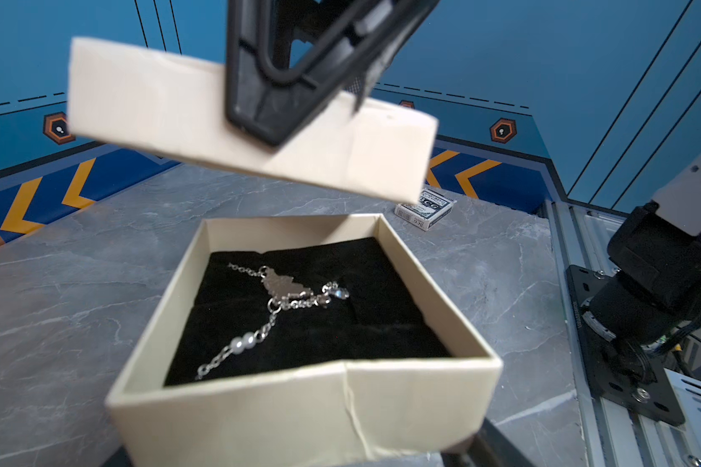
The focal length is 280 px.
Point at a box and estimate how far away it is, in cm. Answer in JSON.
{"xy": [336, 413], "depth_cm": 6.0}
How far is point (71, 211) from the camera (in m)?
0.499
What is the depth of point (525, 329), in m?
0.341
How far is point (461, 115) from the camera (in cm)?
58.0
